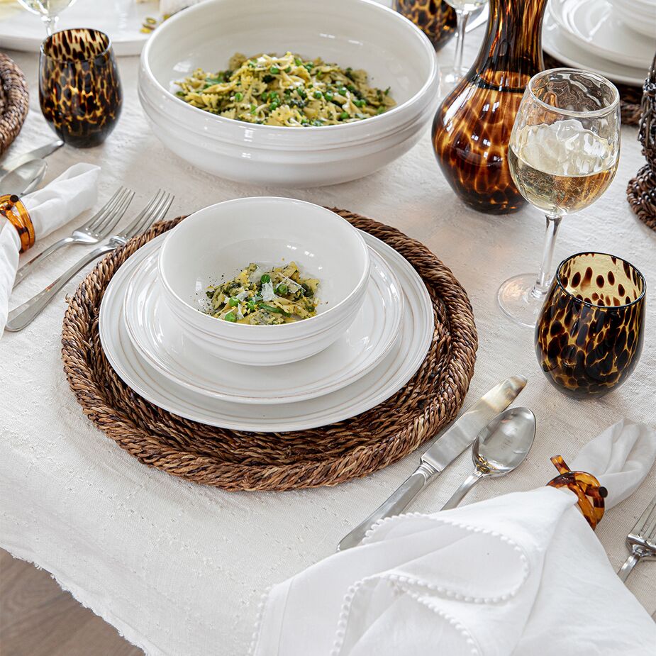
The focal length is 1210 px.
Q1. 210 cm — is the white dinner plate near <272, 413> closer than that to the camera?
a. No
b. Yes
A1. b. Yes

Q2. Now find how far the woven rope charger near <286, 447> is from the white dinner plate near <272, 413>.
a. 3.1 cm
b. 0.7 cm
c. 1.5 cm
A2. a. 3.1 cm

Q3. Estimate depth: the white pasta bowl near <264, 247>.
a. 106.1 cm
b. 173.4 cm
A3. a. 106.1 cm

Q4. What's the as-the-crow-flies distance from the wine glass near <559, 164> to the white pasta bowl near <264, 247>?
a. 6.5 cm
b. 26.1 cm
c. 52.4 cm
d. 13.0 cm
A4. b. 26.1 cm

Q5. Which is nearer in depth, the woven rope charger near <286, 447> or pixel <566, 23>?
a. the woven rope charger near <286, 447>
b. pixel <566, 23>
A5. a. the woven rope charger near <286, 447>

